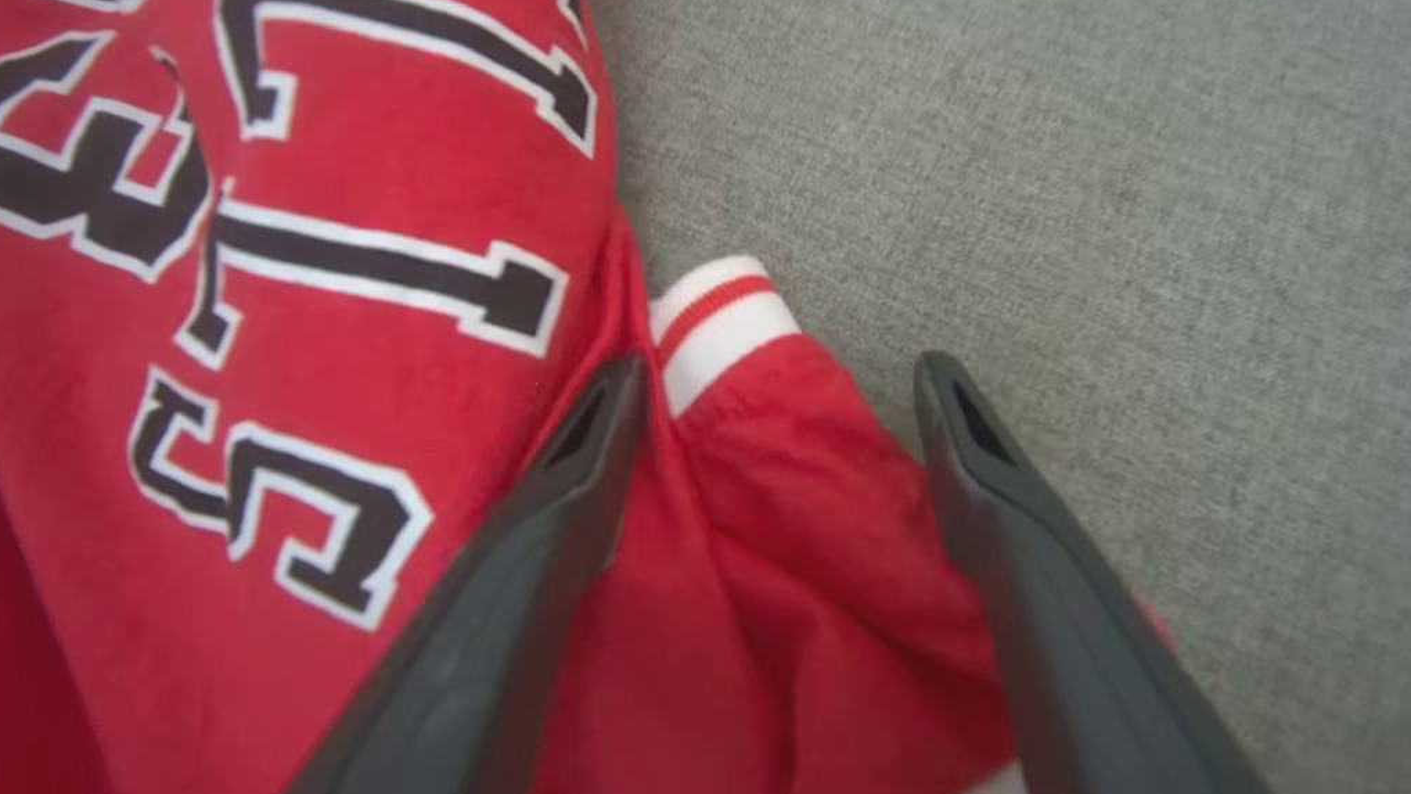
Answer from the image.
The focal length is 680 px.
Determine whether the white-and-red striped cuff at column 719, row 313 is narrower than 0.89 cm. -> No.
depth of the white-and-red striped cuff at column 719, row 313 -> Along the camera's viewing axis, the white-and-red striped cuff at column 719, row 313 is 9.5 cm out.
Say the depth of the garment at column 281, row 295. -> The depth of the garment at column 281, row 295 is 7.8 cm.
